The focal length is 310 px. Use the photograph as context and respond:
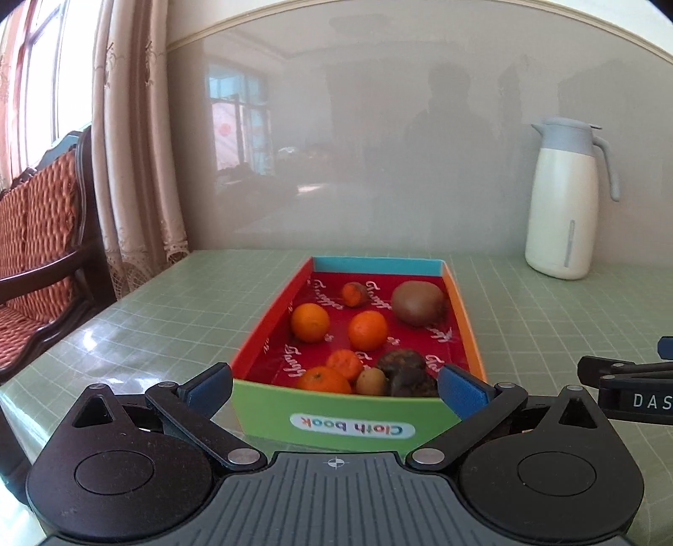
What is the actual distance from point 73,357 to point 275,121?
1.779 feet

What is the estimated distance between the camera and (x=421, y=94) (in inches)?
18.63

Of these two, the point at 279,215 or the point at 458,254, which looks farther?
the point at 279,215

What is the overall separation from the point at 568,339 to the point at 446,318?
154 mm

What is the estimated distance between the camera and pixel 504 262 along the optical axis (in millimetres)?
497

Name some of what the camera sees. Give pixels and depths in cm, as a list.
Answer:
- smaller kiwi [371,381]: 22.3 cm
- shallow box [358,403]: 16.7 cm
- big kiwi [419,303]: 31.4 cm
- green table [168,303]: 41.6 cm
- white jug [562,202]: 37.8 cm

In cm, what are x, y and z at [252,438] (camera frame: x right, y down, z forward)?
(-6.0, 10.7, 20.3)

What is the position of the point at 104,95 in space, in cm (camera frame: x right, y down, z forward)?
(-49.8, -42.2, 43.7)

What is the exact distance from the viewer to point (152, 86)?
19.21 inches

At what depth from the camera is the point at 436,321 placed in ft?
1.05

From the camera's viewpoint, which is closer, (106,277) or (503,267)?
(503,267)

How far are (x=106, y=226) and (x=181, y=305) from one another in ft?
1.20

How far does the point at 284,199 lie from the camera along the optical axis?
2.024 ft

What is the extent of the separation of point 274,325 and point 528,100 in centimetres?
57.7

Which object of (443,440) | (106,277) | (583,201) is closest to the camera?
(443,440)

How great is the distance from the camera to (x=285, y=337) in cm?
30.2

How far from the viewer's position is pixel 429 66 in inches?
17.50

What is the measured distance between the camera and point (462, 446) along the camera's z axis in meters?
0.06
